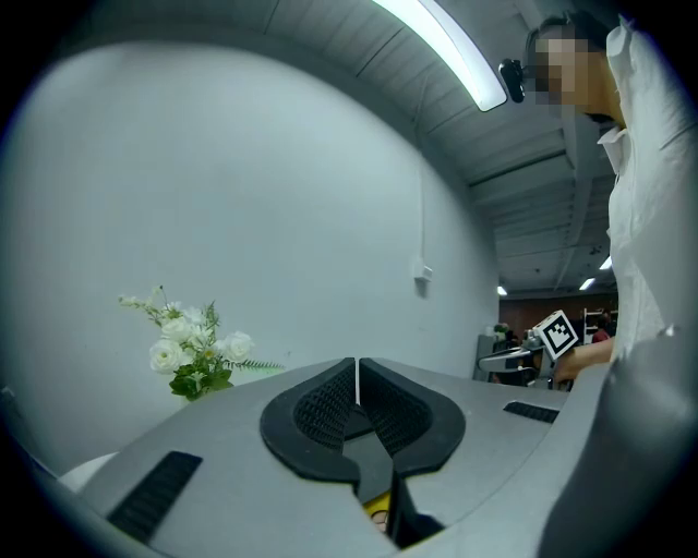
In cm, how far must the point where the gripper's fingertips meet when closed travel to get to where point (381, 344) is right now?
51.8

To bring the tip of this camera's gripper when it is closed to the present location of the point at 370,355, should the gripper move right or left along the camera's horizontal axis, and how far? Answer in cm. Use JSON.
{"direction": "right", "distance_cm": 5.4}

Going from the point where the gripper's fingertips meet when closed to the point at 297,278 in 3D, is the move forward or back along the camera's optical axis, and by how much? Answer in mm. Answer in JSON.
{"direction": "forward", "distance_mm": 327}

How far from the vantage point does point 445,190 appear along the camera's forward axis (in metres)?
1.05

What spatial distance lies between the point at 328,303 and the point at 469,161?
6.073 ft

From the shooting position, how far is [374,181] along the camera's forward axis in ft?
2.09

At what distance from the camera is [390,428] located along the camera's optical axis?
2.73 inches

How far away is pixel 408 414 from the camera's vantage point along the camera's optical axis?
0.06 meters

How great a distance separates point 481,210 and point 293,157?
2.23 meters

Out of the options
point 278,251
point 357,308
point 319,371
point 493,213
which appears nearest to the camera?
point 319,371

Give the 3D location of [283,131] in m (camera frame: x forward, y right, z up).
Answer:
(0.429, -0.239, 0.503)

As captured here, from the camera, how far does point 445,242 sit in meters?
0.93

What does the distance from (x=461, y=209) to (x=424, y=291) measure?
991 millimetres

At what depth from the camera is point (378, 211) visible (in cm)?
63.2

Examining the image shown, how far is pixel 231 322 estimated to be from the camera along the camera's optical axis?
1.097 ft

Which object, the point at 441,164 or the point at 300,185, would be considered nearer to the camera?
the point at 300,185

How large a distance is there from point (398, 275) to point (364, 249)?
7.54 inches

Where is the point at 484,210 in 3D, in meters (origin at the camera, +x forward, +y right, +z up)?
(1.787, 1.779, 0.908)

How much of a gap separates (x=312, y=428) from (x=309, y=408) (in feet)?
0.04

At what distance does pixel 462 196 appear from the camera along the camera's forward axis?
1288 millimetres

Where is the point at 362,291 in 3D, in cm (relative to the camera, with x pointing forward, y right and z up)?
(55.5, 3.4, -4.6)

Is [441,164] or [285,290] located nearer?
[285,290]

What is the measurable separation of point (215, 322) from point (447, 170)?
1.73 meters

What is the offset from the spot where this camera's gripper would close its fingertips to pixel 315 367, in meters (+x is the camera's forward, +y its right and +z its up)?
(-0.021, -0.030, 0.000)

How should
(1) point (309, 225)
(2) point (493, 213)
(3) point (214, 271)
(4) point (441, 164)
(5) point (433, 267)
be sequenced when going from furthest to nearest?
(2) point (493, 213)
(4) point (441, 164)
(5) point (433, 267)
(1) point (309, 225)
(3) point (214, 271)

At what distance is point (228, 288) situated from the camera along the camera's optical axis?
1.110 ft
